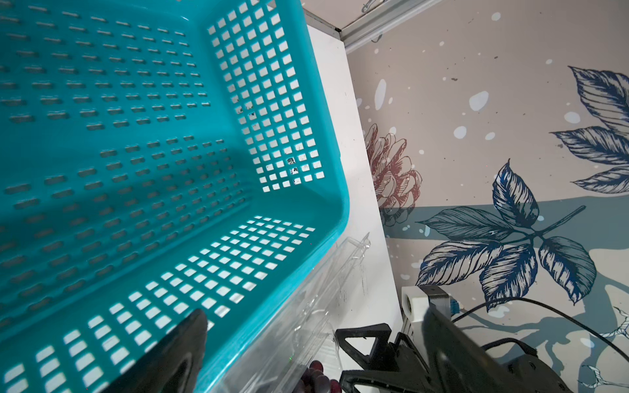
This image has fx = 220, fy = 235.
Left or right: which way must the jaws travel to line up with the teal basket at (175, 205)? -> Left.
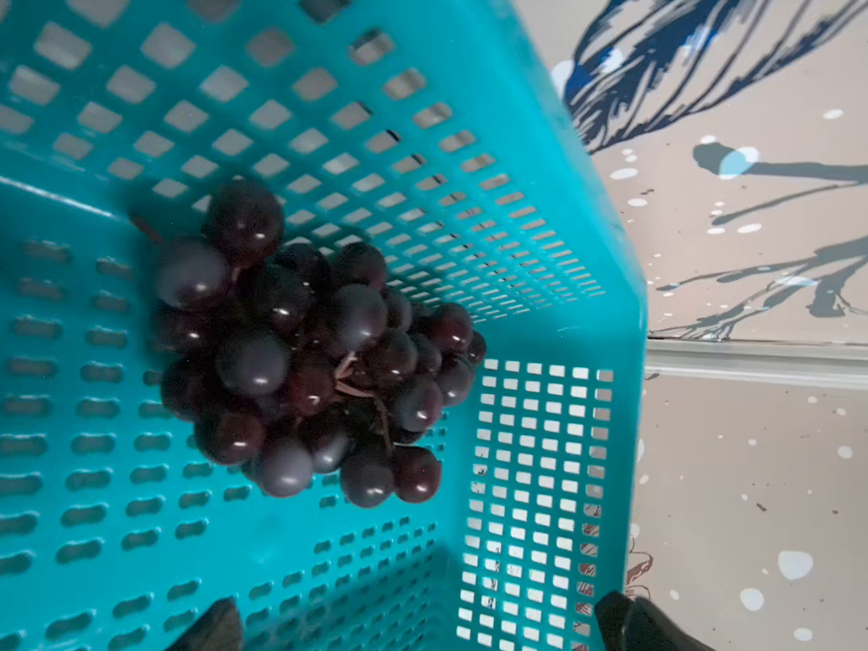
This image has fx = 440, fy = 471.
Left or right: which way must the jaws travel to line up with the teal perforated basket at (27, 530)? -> Left.
